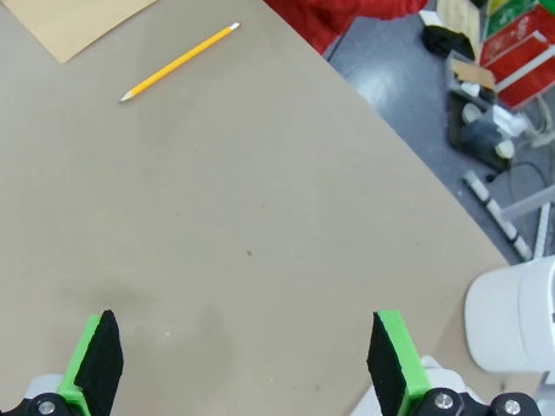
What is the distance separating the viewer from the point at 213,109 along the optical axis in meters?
0.47

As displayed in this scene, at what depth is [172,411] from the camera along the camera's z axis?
37.4cm

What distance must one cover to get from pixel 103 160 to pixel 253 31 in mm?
245

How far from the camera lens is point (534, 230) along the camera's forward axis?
189.7 centimetres

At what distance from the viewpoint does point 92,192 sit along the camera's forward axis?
40.1 cm

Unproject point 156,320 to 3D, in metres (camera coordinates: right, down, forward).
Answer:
(-0.110, 0.104, 0.392)

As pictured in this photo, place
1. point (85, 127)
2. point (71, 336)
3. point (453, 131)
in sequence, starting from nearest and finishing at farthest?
point (71, 336) < point (85, 127) < point (453, 131)

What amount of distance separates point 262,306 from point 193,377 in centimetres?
9.7

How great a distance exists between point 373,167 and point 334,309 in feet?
0.58

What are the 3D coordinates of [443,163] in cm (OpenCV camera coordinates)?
(69.2, -18.0, 176.5)

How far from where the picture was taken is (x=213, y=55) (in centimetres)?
48.8

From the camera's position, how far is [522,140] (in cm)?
204.1

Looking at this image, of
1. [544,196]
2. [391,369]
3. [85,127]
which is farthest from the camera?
[544,196]

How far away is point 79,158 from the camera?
40.4 cm

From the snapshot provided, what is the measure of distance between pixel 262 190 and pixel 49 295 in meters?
0.24

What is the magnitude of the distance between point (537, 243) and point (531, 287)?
170.9cm

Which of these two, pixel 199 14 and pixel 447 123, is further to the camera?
pixel 447 123

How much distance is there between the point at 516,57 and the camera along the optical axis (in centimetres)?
182.6

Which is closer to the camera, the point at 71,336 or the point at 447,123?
the point at 71,336

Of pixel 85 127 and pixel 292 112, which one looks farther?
pixel 292 112

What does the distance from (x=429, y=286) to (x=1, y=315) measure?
0.46 meters

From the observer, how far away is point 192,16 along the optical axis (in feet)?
1.62

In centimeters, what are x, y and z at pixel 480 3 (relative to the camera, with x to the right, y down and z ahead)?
(120.7, -118.8, 224.6)
